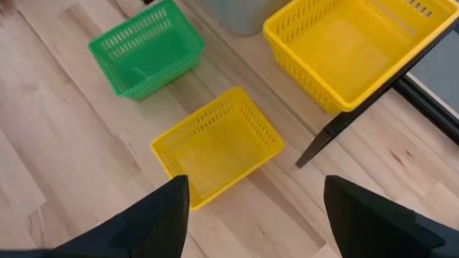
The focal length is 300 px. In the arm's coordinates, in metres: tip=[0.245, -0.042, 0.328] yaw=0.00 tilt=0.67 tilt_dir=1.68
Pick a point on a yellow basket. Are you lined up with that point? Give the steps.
Yellow basket: at (223, 141)
Where the gripper would land if lowered vertically: (259, 220)
Offset right in the picture ≈ -0.052 m
Offset up in the picture ≈ 0.118 m
Picture right, in the arm's axes = (cos(yaw), sin(yaw)) = (cos(0.00), sin(0.00)) = (1.000, 0.000)
Picture up, in the arm's axes = (-sin(yaw), cos(yaw)) = (0.000, 1.000)
Move = offset right · picture right + offset up · picture up = -0.052 · (1.000, 0.000) + 0.118 · (0.000, 1.000) = (-0.052, 0.118) m
Goal = tip + move = (0.245, -0.042) + (-0.052, 0.118) = (0.193, 0.076) m
Length of the move = √((-0.052)² + 0.118²) = 0.129 m
Lined up (within 0.02 m)? 0.129 ≥ 0.02, so no
